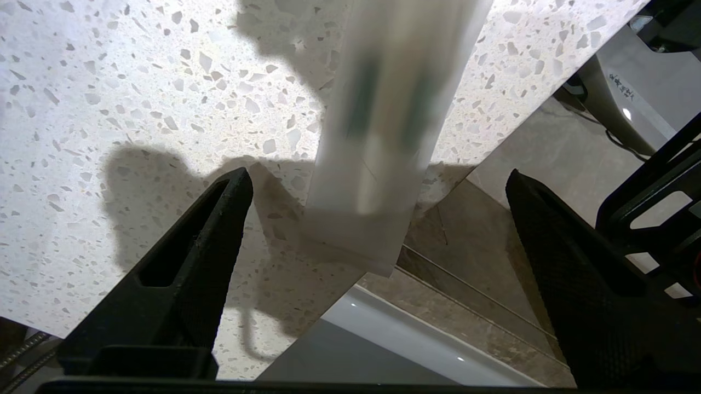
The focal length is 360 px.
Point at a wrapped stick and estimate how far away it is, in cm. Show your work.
Location: (383, 137)
Edges: (329, 100), (436, 141)
Apparent size = √((436 - 329)² + (141 - 100)²) = 115 px
Physical size ≈ 3.9 cm
Depth = focal length × physical size / apparent size = 360 × 3.9 / 115 = 12.2 cm
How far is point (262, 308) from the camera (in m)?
0.18
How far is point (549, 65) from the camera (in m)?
0.11
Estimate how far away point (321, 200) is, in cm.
14.0
